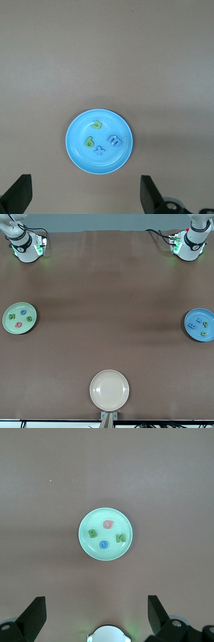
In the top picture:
In the left-right direction, how far is the blue plate near <110, 159> from the fingers (inches)?
=> Right 2.0 in.
What is the forward (approach-axis) distance from the jaw tips to the blue plate near <110, 159> (inches)?
=> 15.8 in.
